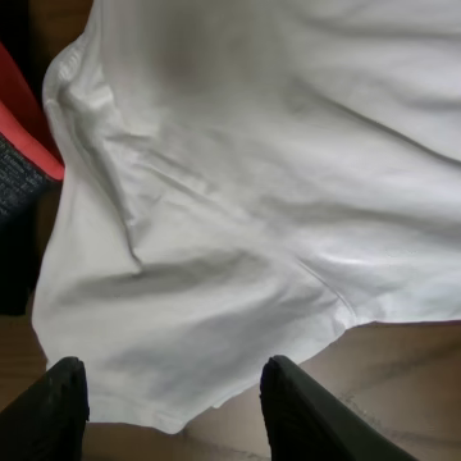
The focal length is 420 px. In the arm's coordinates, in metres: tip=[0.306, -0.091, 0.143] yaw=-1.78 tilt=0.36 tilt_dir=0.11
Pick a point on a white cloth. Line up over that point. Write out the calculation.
White cloth: pixel (320, 146)
Spot straight below the gripper: (203, 261)
Gap right in the picture ≈ 0.063 m
Gap up in the picture ≈ 0.065 m
Picture right, in the arm's axes = (cos(yaw), sin(yaw)) = (cos(-1.78), sin(-1.78)) = (-0.208, -0.978)
Picture up, in the arm's axes = (-sin(yaw), cos(yaw)) = (0.978, -0.208)
Move = gap right · picture right + gap up · picture up = 0.063 · (-0.208, -0.978) + 0.065 · (0.978, -0.208) = (0.050, -0.075) m
Goal = tip + move = (0.306, -0.091) + (0.050, -0.075) = (0.356, -0.166) m
Length of the move = √(0.050² + (-0.075)²) = 0.090 m
Lined up before the move (within 0.02 m)? 0.090 ≥ 0.02, so no
